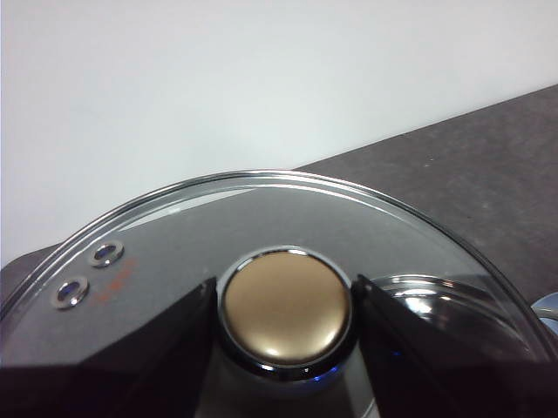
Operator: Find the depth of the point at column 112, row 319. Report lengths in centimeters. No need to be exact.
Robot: 16 centimeters
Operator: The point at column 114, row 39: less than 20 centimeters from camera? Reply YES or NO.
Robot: NO
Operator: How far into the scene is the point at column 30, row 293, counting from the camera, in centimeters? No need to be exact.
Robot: 17 centimeters
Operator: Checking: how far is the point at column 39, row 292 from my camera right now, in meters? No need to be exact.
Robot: 0.17 meters
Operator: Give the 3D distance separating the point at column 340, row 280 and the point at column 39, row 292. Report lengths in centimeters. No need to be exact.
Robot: 13 centimeters
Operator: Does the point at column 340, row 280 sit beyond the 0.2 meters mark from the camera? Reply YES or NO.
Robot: NO
